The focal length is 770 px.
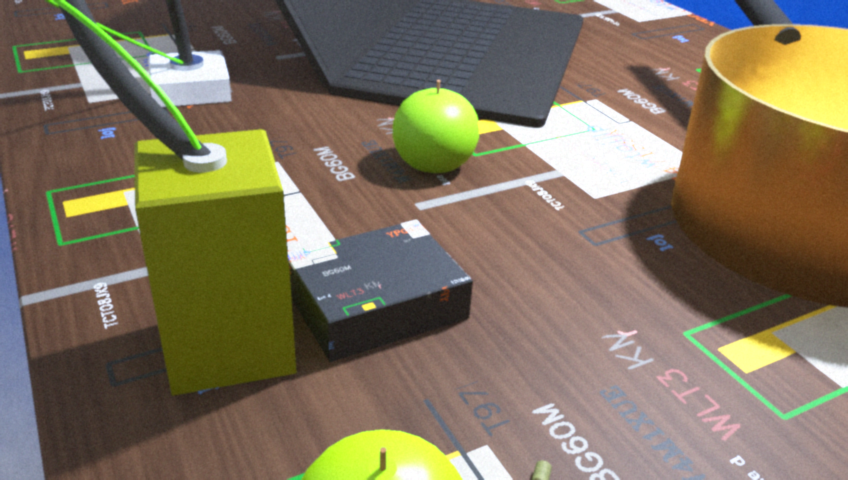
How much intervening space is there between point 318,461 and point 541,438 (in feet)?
0.435

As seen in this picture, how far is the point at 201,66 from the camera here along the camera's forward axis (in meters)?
0.689

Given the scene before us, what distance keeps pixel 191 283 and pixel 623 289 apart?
267 millimetres

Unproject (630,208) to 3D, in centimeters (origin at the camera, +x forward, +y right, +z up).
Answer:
(56.9, 15.3, 2.3)

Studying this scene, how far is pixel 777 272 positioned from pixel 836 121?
19.4cm

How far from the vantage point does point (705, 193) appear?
512mm

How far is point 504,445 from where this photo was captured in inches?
14.86

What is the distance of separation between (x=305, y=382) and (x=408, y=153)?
225 mm

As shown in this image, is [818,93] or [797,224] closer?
[797,224]

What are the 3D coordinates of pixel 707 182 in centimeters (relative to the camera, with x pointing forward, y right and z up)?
(50.8, 18.7, 3.8)

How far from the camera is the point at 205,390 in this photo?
1.310ft

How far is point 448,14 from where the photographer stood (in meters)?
0.883

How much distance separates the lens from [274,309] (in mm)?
382

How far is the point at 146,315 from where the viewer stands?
0.446m

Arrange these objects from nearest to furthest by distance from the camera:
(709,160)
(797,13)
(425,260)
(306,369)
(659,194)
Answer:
(306,369)
(425,260)
(709,160)
(659,194)
(797,13)

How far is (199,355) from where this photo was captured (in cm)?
38.3

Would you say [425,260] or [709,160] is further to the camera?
[709,160]
